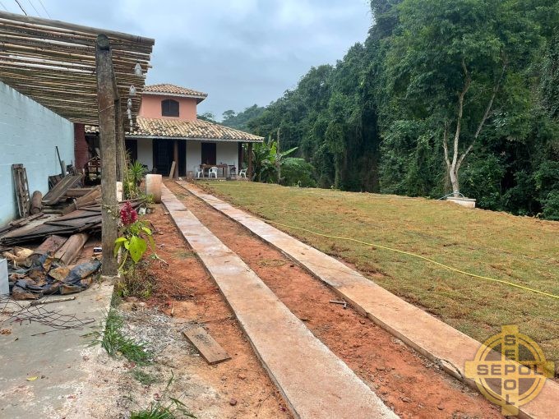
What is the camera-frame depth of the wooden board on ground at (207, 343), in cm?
310.5
